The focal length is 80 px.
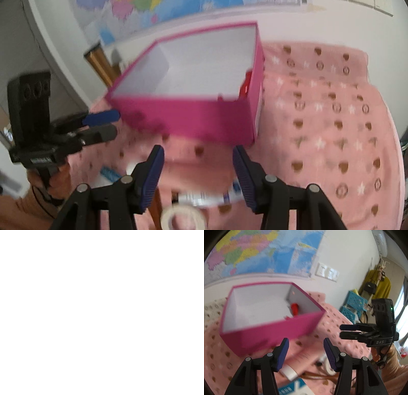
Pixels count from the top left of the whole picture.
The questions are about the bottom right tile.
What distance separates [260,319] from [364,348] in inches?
20.07

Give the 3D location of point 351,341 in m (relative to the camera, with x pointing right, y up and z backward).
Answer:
(0.213, -0.107, -0.320)

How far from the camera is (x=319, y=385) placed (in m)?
0.152

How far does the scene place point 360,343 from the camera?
0.330m

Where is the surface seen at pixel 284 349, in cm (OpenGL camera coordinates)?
(-2.8, -3.9, -9.2)

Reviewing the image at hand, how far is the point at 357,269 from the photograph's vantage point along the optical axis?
600 mm

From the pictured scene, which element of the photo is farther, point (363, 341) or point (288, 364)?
point (288, 364)

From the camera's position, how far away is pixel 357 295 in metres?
0.715

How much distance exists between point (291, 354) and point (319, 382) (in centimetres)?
11.5

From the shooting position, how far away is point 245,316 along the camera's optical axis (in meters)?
0.241

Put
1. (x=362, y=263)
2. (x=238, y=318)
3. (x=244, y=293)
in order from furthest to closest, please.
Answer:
(x=362, y=263), (x=244, y=293), (x=238, y=318)

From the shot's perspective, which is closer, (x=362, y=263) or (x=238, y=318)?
(x=238, y=318)

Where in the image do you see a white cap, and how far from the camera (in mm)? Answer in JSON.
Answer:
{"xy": [290, 370], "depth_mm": 144}

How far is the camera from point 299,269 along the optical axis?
0.357 meters

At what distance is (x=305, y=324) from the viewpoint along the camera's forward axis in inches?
8.66

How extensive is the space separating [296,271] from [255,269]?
8.26 inches

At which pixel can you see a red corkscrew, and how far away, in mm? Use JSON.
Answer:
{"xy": [295, 309], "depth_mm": 336}

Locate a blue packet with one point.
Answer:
(290, 388)

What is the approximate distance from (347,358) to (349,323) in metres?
0.443

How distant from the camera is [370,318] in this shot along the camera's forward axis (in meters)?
1.090

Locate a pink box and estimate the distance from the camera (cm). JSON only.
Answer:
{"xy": [270, 331], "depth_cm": 15.3}
